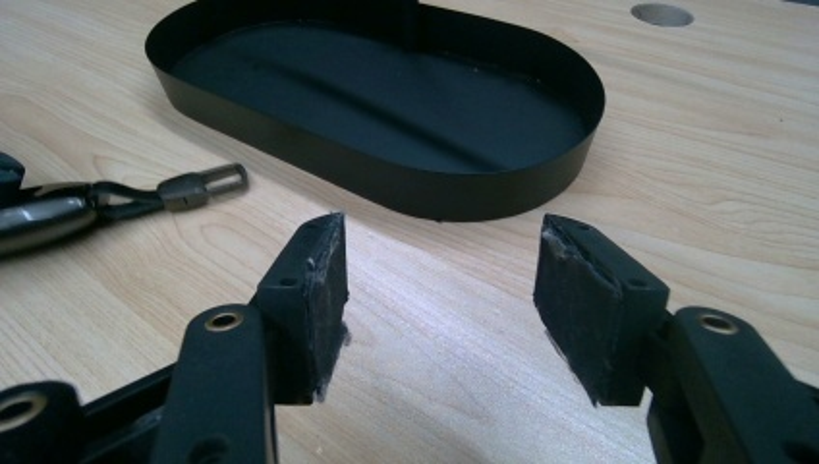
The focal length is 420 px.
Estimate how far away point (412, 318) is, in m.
0.165
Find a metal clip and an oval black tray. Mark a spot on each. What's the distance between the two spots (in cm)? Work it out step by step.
Metal clip: at (186, 192), depth: about 20.1 cm
Oval black tray: at (422, 101), depth: about 26.5 cm
Gap in the image plane: about 13.1 cm
Depth gap = 26.5 - 20.1 = 6.4 cm
Total distance = sqrt(gap in the image plane^2 + depth gap^2) = sqrt(13.1^2 + 6.4^2) = 14.6 cm
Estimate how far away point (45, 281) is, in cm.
17.9
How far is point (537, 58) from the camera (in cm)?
26.7
